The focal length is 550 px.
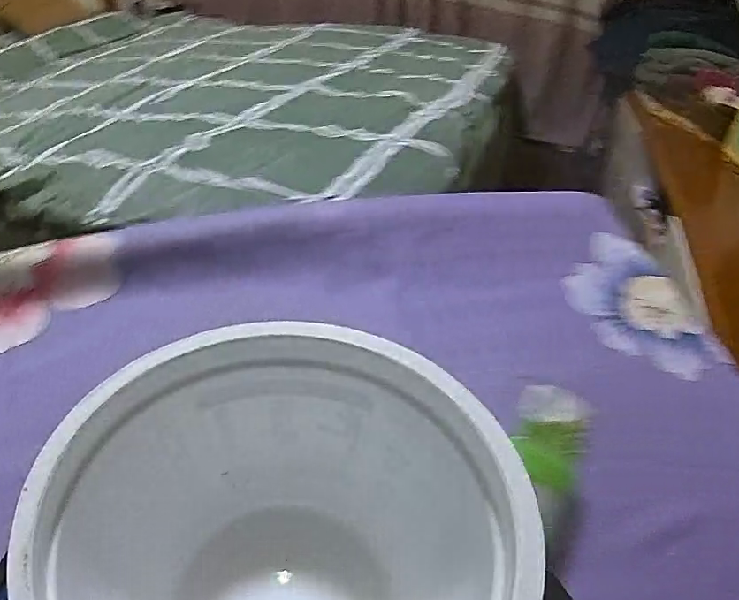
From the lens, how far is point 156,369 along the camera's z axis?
0.314 ft

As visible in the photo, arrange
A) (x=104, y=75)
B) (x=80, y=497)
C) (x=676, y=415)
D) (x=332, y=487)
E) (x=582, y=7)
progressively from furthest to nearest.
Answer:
(x=582, y=7) → (x=104, y=75) → (x=676, y=415) → (x=332, y=487) → (x=80, y=497)

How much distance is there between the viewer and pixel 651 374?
1.055 ft

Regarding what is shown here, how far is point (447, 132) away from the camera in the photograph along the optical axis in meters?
1.094

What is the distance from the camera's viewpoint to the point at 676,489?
0.830 feet

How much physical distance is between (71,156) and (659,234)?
132.0 cm

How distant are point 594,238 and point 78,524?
1.381 feet

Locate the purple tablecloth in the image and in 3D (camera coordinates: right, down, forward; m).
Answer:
(698, 502), at (0.189, 0.099, 0.246)

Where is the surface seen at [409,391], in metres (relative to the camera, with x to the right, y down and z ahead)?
(0.008, 0.017, 0.104)

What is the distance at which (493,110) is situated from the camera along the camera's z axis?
4.690ft

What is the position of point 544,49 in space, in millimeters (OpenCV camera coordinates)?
(967, -1313, 2541)

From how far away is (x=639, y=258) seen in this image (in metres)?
0.405

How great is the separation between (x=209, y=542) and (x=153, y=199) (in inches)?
30.69

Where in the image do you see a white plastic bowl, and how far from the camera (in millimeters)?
(278,546), 105 millimeters

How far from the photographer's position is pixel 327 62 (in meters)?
1.556

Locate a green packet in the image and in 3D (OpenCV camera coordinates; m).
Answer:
(552, 436), at (0.078, 0.053, 0.213)

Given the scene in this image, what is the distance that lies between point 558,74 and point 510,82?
42.54 inches

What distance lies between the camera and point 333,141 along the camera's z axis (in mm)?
991

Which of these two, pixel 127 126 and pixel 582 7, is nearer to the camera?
pixel 127 126

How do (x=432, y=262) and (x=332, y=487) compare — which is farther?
(x=432, y=262)
